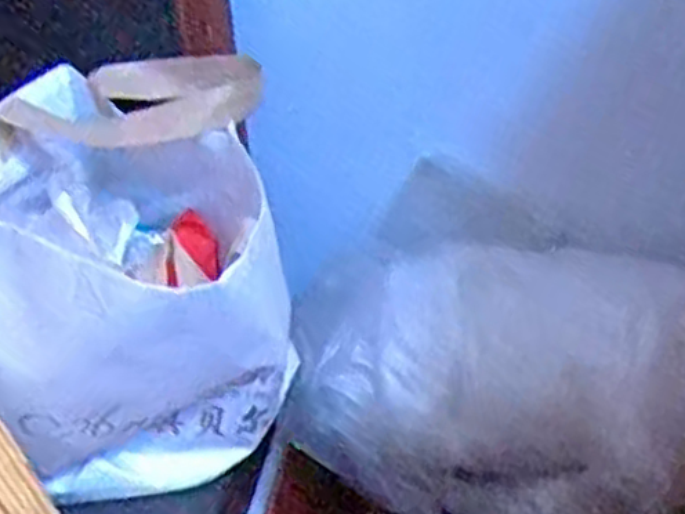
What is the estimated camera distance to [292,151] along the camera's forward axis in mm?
751

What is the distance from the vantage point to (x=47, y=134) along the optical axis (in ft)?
2.13

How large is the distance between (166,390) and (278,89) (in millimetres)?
265

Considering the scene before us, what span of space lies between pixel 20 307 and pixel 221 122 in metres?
0.17

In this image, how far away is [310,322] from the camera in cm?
73.7

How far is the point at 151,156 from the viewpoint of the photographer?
60.6 centimetres

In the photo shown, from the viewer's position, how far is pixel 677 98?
0.77 metres

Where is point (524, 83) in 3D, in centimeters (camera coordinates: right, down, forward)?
(15.3, -14.6, 77.9)

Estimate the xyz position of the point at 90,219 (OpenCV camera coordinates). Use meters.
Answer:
(-0.158, -0.024, 0.595)

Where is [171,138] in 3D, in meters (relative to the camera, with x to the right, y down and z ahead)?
(-0.107, -0.074, 0.591)

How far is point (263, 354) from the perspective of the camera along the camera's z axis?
60.3cm

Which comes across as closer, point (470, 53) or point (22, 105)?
point (22, 105)

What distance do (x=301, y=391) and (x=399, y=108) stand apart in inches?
9.53

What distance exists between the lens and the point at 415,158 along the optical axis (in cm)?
78.3

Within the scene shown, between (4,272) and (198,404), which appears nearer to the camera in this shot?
(4,272)

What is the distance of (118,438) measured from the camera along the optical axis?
0.59 m

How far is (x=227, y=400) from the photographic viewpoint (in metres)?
0.62

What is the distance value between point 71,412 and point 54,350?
0.05 metres

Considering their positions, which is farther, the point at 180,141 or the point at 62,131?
the point at 62,131

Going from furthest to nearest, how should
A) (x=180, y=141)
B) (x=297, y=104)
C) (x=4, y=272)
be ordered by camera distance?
(x=297, y=104), (x=180, y=141), (x=4, y=272)

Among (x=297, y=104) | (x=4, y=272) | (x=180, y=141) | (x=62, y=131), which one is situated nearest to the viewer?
(x=4, y=272)

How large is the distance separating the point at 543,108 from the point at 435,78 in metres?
0.10

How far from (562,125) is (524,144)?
3.6 cm
